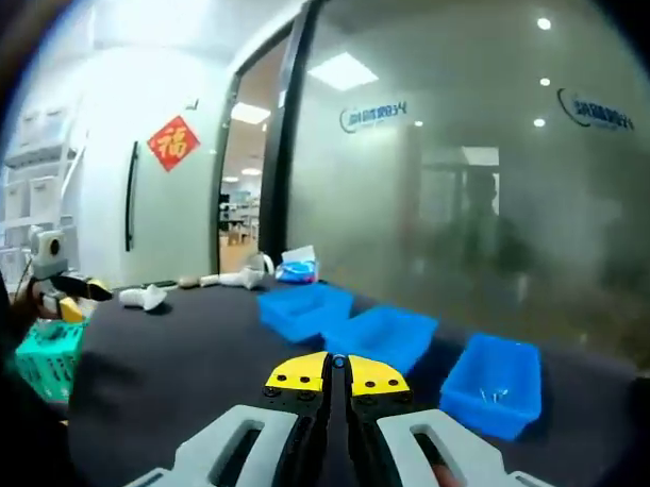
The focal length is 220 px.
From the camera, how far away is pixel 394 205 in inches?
21.70

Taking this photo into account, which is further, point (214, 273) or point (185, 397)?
point (214, 273)

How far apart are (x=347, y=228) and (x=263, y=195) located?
0.45 meters

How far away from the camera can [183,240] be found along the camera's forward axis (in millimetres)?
1469

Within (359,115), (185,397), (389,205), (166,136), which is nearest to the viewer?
(185,397)

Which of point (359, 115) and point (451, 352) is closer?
point (451, 352)

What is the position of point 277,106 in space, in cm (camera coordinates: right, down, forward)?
(-22.3, -61.1, 85.9)

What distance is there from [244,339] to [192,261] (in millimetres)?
1477

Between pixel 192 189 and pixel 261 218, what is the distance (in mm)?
945

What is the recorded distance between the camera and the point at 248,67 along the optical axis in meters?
1.36

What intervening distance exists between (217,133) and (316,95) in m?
1.14

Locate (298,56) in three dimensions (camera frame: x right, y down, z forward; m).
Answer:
(-0.144, -0.889, 0.794)

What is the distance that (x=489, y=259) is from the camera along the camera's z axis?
1.246 ft

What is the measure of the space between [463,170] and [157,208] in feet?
5.84

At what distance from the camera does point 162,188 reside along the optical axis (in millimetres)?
1304

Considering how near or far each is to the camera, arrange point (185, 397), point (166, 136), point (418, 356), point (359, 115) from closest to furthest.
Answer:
point (185, 397), point (418, 356), point (359, 115), point (166, 136)

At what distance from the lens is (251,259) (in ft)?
2.35

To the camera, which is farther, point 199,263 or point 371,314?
point 199,263

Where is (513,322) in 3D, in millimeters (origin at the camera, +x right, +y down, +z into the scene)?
(398, 169, 332)

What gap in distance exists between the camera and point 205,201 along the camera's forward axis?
5.056 ft

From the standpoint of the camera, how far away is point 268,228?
899 mm

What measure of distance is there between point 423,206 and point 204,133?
169.2 cm

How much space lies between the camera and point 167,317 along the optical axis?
1.202 ft
